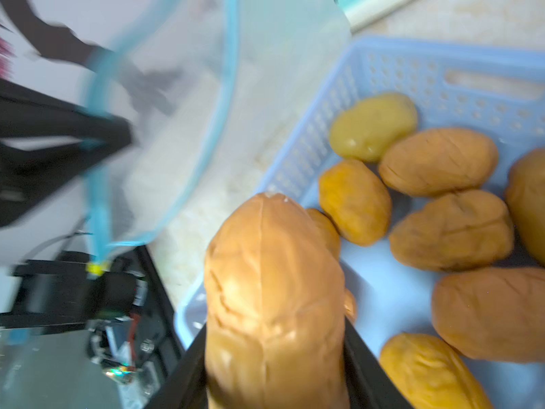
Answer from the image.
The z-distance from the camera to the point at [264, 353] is 6cm.
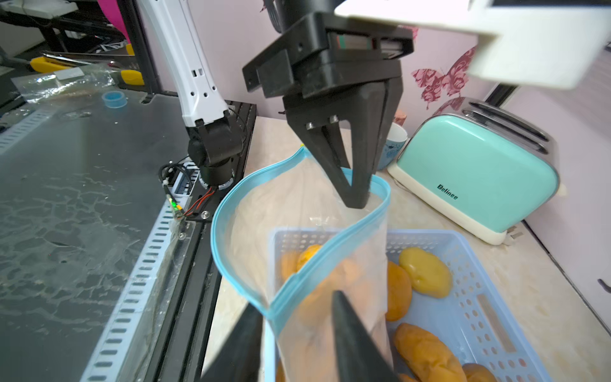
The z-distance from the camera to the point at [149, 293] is 32cm.
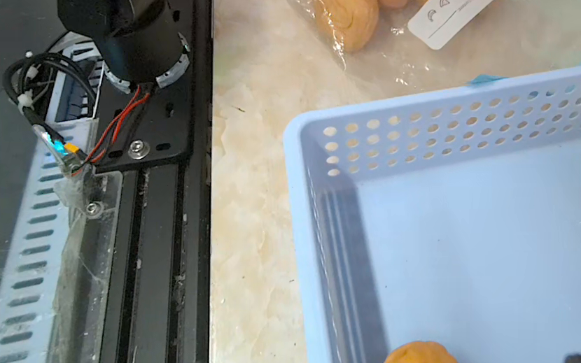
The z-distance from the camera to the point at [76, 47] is 48cm.
